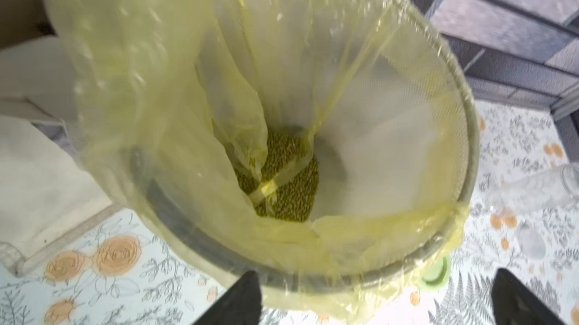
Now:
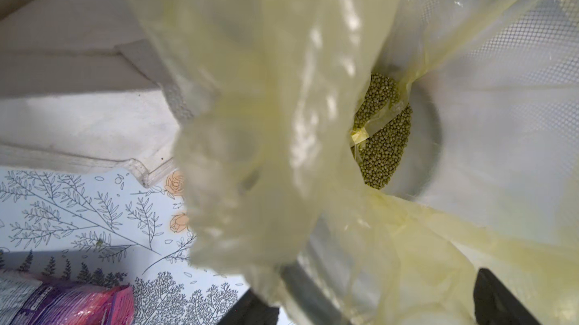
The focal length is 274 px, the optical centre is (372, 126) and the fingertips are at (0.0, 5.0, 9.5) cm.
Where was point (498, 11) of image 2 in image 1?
[352, 70]
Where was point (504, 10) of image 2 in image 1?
[356, 69]
